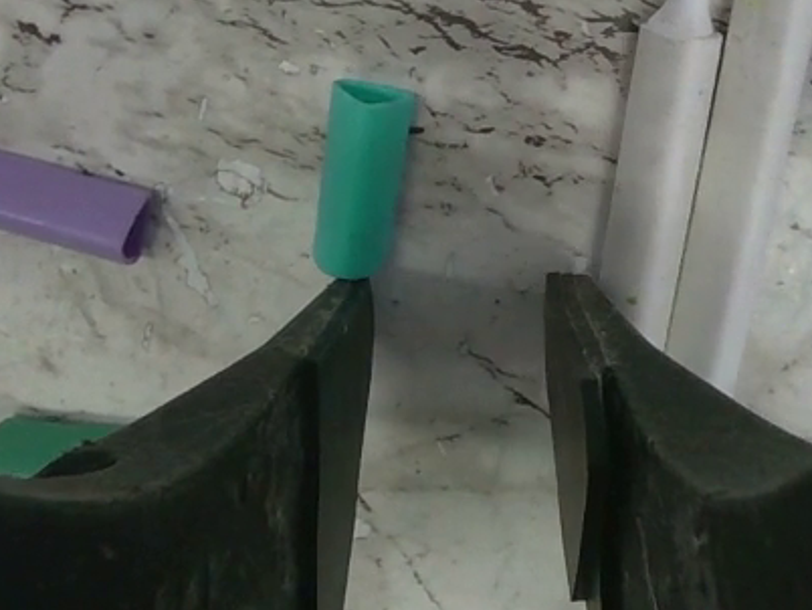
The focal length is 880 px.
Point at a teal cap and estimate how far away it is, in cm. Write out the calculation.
Pixel: (372, 108)
Endpoints: (322, 175), (400, 187)
Apparent span = sqrt((400 - 322)^2 + (187 - 175)^2) = 79 px
Real span ≈ 1.2 cm
Distance = focal length * real span / apparent span = 880 * 1.2 / 79 = 13.4 cm
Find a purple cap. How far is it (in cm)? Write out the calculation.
Pixel: (11, 192)
Endpoints: (36, 236), (55, 164)
Apparent span = sqrt((55 - 36)^2 + (236 - 164)^2) = 74 px
Real span ≈ 1.2 cm
Distance = focal length * real span / apparent span = 880 * 1.2 / 74 = 14.3 cm
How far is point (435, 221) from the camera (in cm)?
14.8
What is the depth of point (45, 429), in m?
0.158
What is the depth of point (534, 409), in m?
0.160
